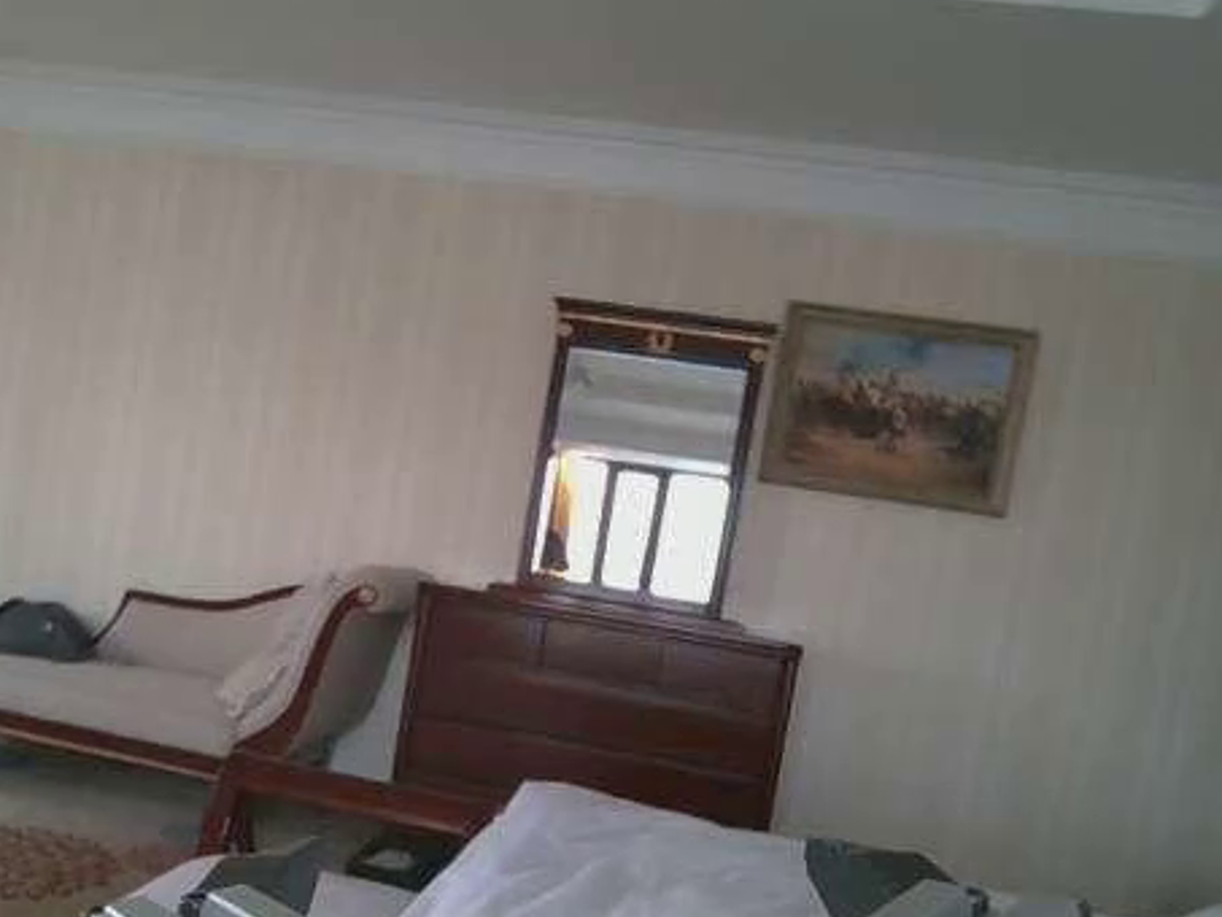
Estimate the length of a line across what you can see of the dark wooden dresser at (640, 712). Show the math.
True span: about 113.2 cm
Endpoints: (410, 679), (783, 734)
Apparent span = sqrt((783 - 410)^2 + (734 - 679)^2) = 377 px
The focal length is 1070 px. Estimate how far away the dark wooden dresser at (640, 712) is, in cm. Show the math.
Distance = focal length * true span / apparent span = 1070 * 113.2 / 377 = 321.3 cm
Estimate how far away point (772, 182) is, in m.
3.51
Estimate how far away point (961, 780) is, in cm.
348.4
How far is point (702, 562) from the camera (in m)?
3.57
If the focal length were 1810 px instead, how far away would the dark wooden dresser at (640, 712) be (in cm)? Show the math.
Distance = focal length * true span / apparent span = 1810 * 113.2 / 377 = 543.5 cm
